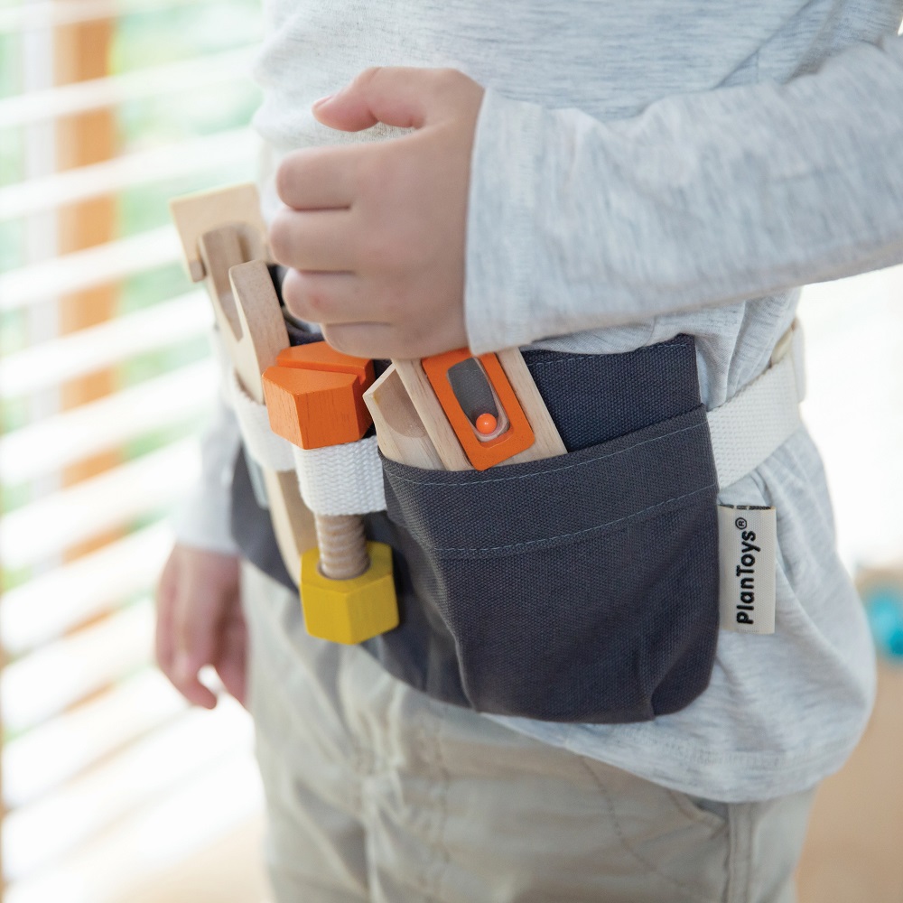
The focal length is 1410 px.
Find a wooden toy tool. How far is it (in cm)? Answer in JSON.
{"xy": [246, 323], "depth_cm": 54.8}
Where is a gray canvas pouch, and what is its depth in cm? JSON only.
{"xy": [568, 553], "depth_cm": 52.0}
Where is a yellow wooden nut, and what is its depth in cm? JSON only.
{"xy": [349, 599], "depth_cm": 56.5}
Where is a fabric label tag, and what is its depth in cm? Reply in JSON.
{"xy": [747, 567], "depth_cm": 53.6}
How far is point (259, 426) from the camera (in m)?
0.58
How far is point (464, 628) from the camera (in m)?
0.53
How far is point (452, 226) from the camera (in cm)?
46.9
